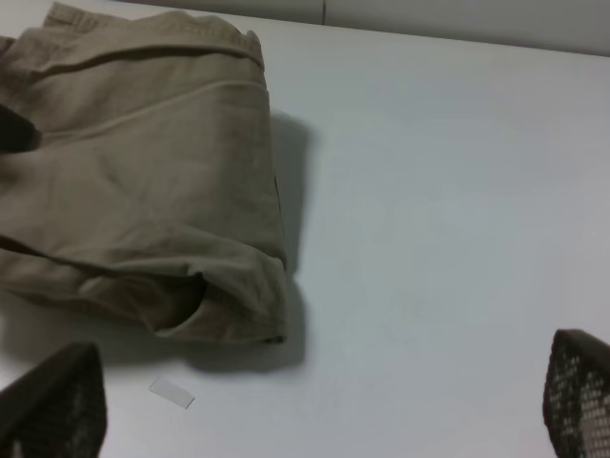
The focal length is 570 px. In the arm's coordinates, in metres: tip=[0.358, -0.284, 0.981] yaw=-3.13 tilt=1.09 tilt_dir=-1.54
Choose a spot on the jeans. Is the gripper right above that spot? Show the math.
Jeans: at (144, 182)
Going straight down, the gripper lands: below the image
Error right in the image ≈ -0.117 m
Error up in the image ≈ 0.221 m
Image right, in the arm's axes = (cos(yaw), sin(yaw)) = (cos(-3.13), sin(-3.13)) = (-1.000, -0.012)
Image up, in the arm's axes = (-sin(yaw), cos(yaw)) = (0.012, -1.000)
Move = error right × image right + error up × image up = -0.117 × (-1.000, -0.012) + 0.221 × (0.012, -1.000) = (0.120, -0.220) m
Target = tip + move = (0.358, -0.284) + (0.120, -0.220) = (0.478, -0.504) m
Distance to move = √(0.120² + (-0.220)²) = 0.251 m
Lined up (within 0.02 m)? 0.251 ≥ 0.02, so no
